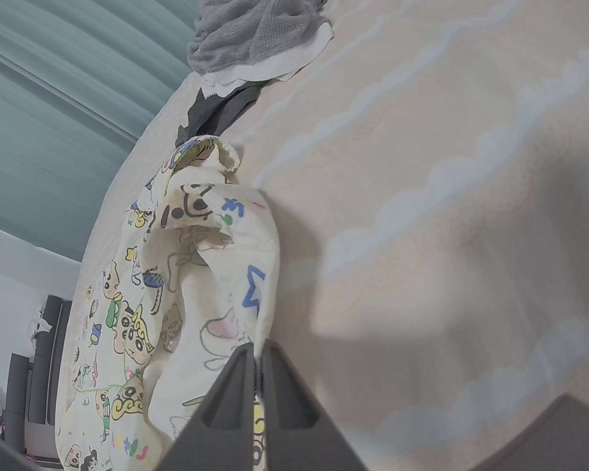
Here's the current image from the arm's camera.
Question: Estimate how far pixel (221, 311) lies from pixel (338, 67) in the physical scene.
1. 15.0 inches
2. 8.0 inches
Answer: 2.

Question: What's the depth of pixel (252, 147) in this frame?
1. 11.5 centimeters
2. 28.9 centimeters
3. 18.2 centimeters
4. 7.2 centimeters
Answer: 3.

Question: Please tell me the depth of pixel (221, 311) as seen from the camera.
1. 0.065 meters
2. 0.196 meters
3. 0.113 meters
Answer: 3.

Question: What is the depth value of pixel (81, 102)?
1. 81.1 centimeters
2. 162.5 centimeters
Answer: 1.

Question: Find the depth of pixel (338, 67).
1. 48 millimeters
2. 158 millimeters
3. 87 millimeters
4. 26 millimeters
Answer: 2.

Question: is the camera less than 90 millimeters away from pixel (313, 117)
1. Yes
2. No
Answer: 2.

